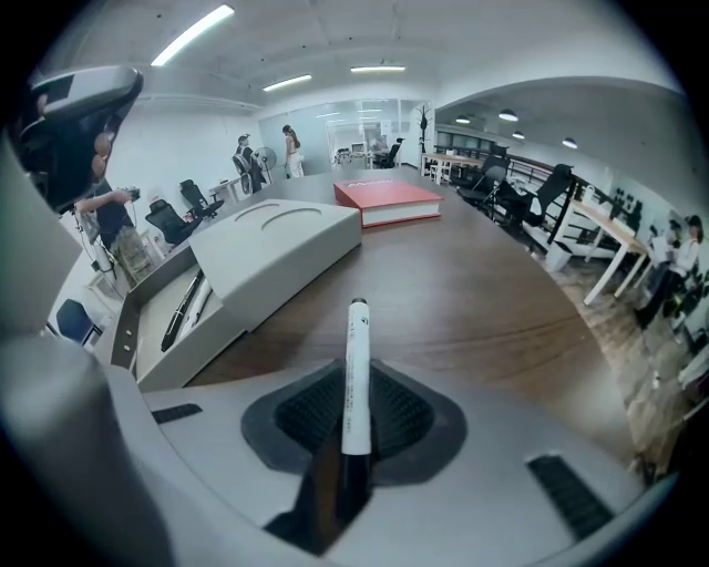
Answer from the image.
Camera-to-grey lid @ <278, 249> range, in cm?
Approximately 14.1 cm.
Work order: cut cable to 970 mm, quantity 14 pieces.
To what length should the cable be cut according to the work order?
The cable should be cut to 970 mm.
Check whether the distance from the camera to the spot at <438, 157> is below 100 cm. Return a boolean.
False
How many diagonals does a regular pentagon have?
A regular pentagon has five diagonals.
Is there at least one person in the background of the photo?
Yes, there are people in the background.
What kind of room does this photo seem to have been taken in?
It seems to be an office or workshop with desks and chairs.
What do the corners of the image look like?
The corners are dark, as in a round fisheye view.
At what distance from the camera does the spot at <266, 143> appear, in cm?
Approximately 388.7 cm.
